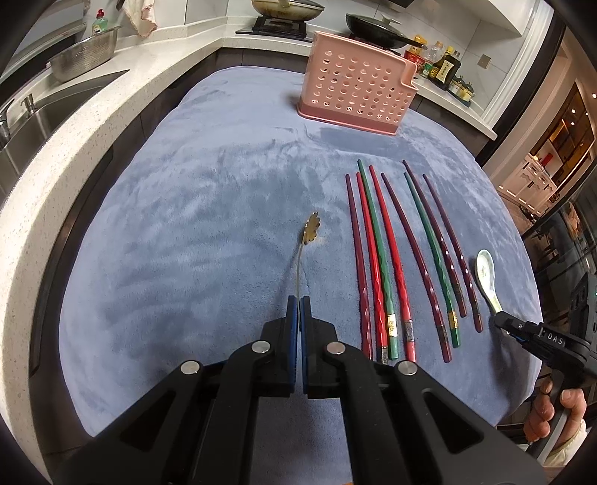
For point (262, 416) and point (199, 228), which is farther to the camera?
point (199, 228)

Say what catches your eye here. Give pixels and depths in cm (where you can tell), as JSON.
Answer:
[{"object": "pink perforated utensil holder", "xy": [358, 83], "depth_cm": 27.6}, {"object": "blue cloth", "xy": [209, 209], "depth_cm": 19.4}, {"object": "steel colander", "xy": [83, 56]}, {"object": "sink", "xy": [41, 112]}, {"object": "small gold spoon", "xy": [312, 228], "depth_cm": 20.6}, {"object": "white counter", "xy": [86, 123]}]

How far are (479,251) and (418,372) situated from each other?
29.2 centimetres

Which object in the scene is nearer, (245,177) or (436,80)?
(245,177)

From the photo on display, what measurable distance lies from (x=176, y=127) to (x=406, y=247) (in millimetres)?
335

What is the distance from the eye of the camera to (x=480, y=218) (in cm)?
29.5

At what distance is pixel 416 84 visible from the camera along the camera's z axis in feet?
2.107

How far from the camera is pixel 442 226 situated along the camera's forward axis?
0.850ft

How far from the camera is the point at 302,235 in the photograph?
20.3 cm

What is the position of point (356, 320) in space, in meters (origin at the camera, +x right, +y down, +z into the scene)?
(0.047, 0.063, 0.175)

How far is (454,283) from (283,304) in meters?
0.192

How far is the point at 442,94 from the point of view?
0.721 meters

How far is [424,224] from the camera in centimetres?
24.9

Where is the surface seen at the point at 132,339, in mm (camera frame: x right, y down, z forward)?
(-124, 72, 125)

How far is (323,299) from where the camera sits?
17.8cm

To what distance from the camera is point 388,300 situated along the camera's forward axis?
18.5 cm

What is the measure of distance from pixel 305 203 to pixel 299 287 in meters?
0.088

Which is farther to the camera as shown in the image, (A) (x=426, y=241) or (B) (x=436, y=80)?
(B) (x=436, y=80)
